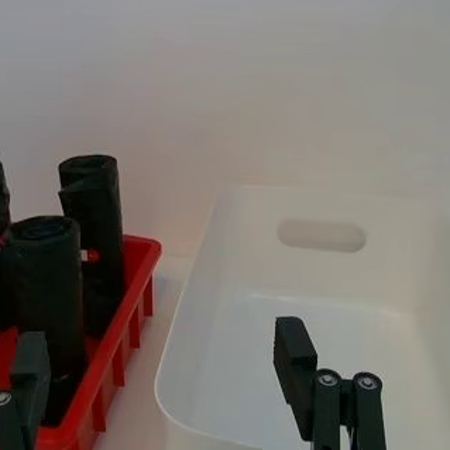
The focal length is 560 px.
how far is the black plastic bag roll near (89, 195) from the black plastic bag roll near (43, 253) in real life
104 millimetres
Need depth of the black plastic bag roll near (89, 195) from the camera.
430 millimetres
